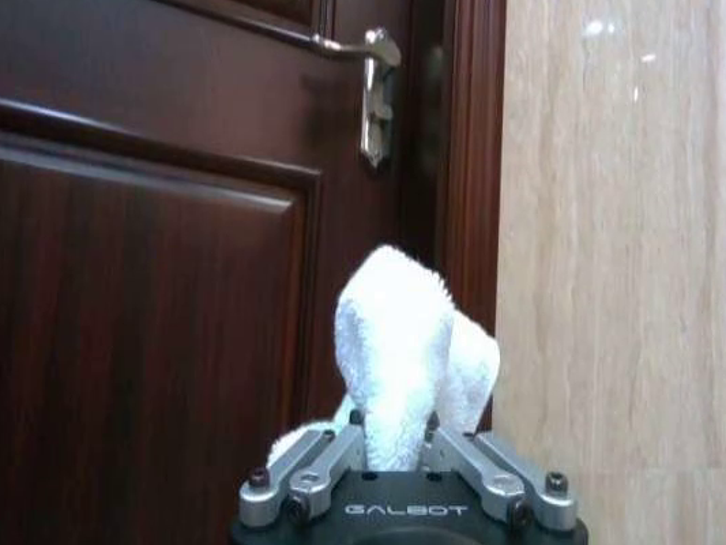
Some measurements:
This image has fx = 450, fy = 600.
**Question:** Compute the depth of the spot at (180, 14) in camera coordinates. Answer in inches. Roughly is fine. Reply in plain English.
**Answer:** The camera is separated from the spot at (180, 14) by 22 inches.

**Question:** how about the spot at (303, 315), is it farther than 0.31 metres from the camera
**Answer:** yes

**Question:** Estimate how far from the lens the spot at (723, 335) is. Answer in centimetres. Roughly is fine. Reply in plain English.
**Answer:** The spot at (723, 335) sits 69 centimetres from the camera.

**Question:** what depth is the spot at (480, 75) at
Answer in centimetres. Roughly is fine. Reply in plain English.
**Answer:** From where the picture was taken, the spot at (480, 75) is about 54 centimetres away.

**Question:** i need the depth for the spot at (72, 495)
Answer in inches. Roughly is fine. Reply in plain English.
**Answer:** The range from the camera to the spot at (72, 495) is 19 inches.

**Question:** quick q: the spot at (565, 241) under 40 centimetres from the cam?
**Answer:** no

